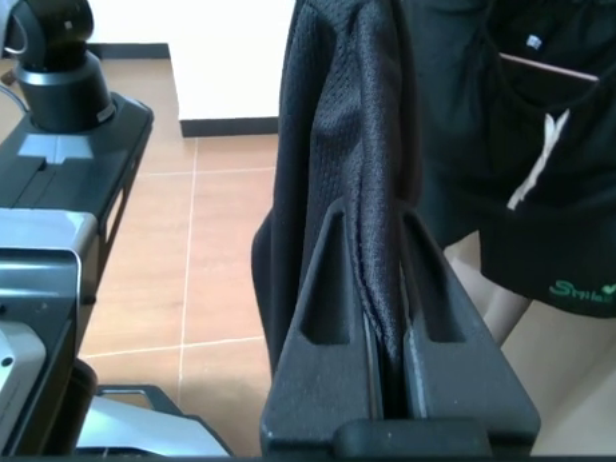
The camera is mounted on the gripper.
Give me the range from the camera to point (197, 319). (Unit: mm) 1221 mm
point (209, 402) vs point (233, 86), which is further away point (233, 86)
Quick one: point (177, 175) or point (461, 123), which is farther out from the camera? point (177, 175)
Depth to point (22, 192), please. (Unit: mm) 453 mm
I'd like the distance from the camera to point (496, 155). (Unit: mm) 529 mm
